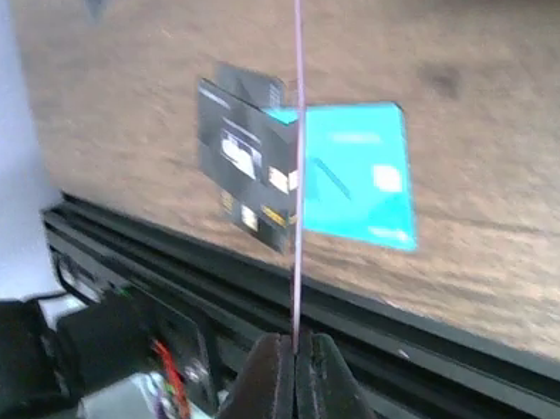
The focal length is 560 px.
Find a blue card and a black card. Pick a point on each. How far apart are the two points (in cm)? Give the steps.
Blue card: at (356, 148), depth: about 21.5 cm
Black card: at (252, 87), depth: about 26.1 cm
Difference in the image plane: about 5.2 cm
Depth difference = 26.1 - 21.5 = 4.6 cm
Distance = sqrt(difference in the image plane^2 + depth difference^2) = sqrt(5.2^2 + 4.6^2) = 6.9 cm
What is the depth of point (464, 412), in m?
0.210
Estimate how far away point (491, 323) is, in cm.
18.3
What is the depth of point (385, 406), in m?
0.232
